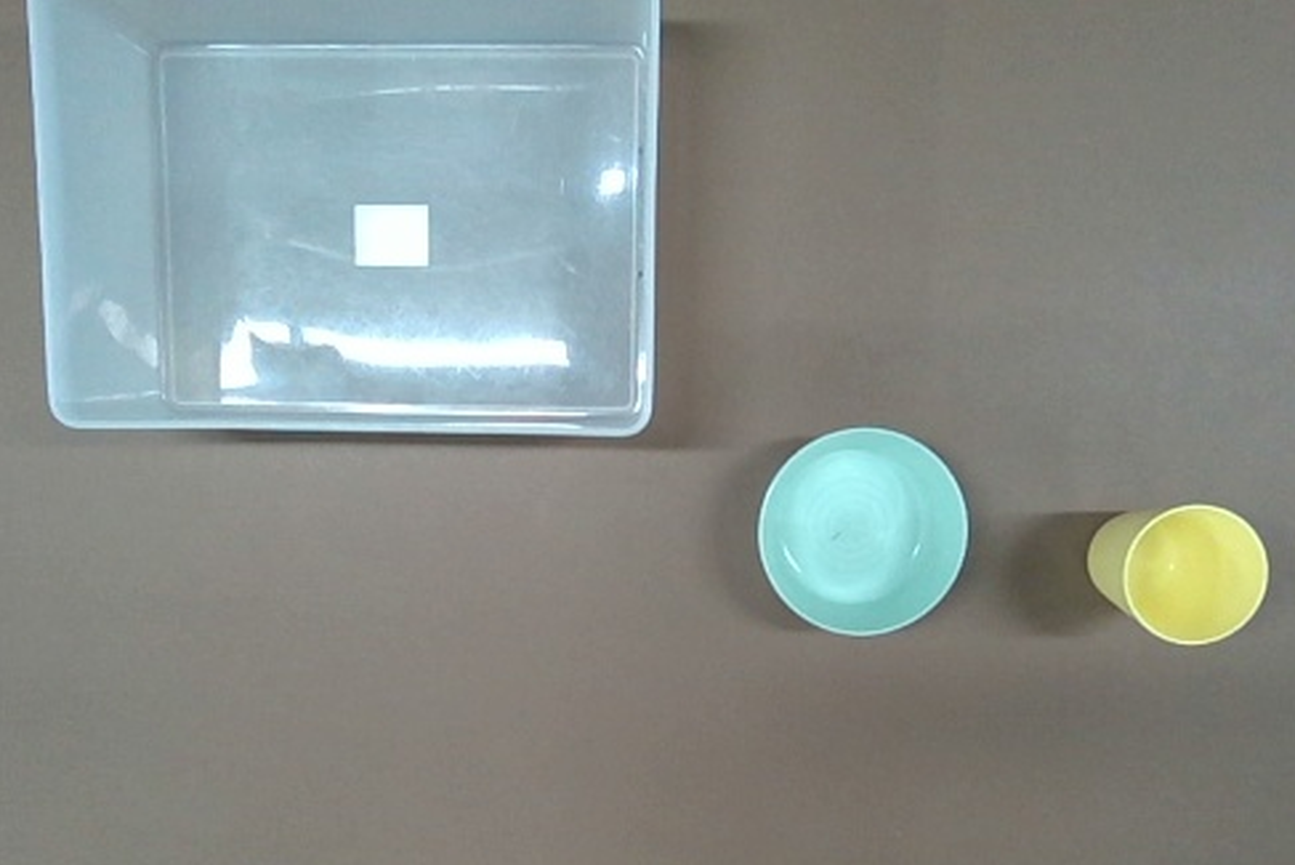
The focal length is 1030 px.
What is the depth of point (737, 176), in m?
0.612
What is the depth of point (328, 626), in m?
0.652
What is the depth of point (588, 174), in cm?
61.4
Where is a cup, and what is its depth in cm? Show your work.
Location: (1181, 570)
Edges: (1170, 509), (1187, 641)
Apparent size = sqrt((1187 - 1170)^2 + (641 - 509)^2) = 133 px
Actual size: about 7.3 cm
Distance = focal length * actual size / apparent size = 1030 * 7.3 / 133 = 56.5 cm
